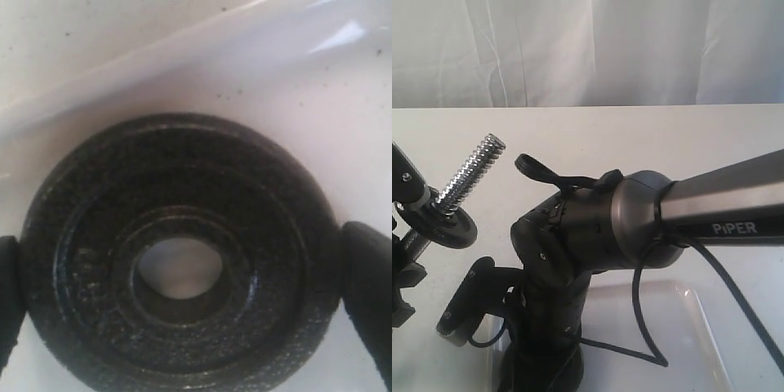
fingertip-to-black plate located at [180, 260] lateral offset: Right 0.3 cm
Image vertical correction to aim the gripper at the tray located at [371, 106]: Up
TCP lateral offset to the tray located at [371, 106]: Right 5.8 cm
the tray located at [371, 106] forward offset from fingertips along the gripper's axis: 1.5 cm
